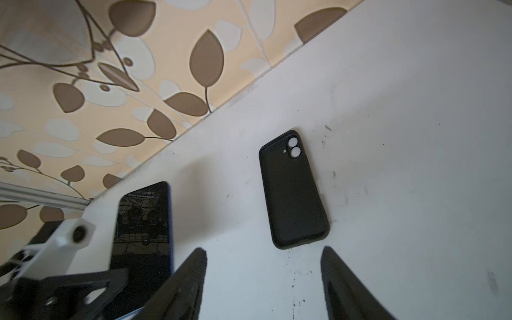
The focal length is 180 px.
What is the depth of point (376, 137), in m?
0.221
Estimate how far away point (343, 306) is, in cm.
6.8
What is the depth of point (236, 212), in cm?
28.8
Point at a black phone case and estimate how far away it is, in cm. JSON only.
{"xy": [297, 217], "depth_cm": 22.9}
